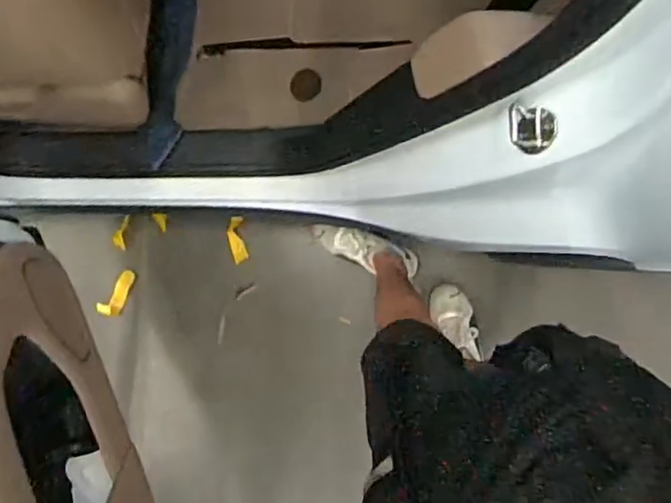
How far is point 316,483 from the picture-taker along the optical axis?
1608 millimetres

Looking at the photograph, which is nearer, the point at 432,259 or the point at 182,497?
the point at 432,259

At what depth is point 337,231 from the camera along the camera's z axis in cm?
146.7

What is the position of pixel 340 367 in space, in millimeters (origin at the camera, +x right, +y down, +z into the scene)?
(12, 297, 1594)

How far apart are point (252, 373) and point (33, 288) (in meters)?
0.749

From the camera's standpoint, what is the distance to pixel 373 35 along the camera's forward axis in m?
1.231

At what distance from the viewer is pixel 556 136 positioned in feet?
2.197

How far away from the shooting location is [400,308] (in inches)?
49.64

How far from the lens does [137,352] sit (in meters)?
1.644

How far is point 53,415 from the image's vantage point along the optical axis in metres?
0.994

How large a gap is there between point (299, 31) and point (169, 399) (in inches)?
40.71

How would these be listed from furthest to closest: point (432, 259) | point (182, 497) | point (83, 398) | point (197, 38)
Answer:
1. point (182, 497)
2. point (432, 259)
3. point (197, 38)
4. point (83, 398)

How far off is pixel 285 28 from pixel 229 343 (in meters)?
0.830

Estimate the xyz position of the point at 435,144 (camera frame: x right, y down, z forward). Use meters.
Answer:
(0.133, -0.142, 0.833)

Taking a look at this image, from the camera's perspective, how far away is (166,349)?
1.665 metres

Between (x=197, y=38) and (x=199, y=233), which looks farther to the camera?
(x=199, y=233)

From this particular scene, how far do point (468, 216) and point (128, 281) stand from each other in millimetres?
920

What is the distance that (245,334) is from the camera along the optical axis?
1.646m

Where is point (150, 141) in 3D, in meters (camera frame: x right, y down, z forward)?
(-0.358, -0.213, 1.186)

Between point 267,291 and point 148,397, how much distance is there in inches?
17.57

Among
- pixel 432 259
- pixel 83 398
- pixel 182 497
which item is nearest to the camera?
pixel 83 398

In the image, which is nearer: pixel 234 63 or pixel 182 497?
pixel 234 63

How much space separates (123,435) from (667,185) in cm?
92.9
